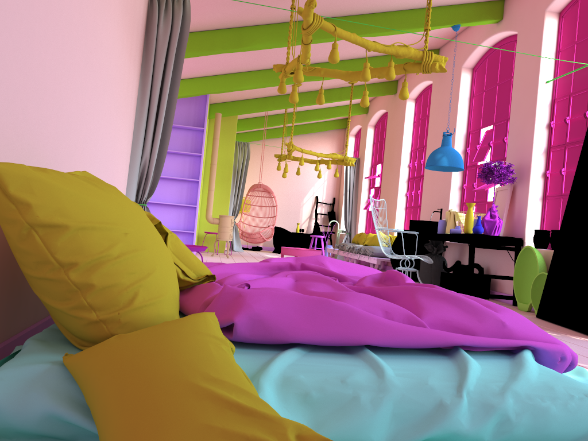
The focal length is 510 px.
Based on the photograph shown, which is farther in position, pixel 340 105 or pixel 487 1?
pixel 340 105

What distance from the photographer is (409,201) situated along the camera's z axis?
1035cm

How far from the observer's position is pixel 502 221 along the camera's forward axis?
624cm

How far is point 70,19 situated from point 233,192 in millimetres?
10338

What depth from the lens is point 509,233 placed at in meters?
6.44

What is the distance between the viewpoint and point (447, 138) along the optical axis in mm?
6979

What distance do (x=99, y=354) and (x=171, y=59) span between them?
382 centimetres

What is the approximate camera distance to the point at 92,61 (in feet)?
9.57

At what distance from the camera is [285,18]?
6.46 metres

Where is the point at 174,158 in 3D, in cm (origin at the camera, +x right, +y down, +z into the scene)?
(-219, -124, 935)

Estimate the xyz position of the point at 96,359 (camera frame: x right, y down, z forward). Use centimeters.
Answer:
(-52, 35, 133)

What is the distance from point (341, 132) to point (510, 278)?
9840 millimetres

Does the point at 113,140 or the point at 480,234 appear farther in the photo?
the point at 480,234

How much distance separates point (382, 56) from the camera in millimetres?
8908

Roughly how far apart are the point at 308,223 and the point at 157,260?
13390mm

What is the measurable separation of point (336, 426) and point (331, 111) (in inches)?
473

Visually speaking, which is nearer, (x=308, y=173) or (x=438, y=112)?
(x=438, y=112)

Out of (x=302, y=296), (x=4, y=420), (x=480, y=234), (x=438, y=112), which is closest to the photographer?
(x=4, y=420)

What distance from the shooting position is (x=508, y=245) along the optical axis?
248 inches

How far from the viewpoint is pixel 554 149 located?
606 centimetres

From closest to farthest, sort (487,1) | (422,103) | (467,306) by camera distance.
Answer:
(467,306)
(487,1)
(422,103)

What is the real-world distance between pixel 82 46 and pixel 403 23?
521 cm

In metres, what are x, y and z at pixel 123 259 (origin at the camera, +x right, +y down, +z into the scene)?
(-0.53, 0.10, 1.57)
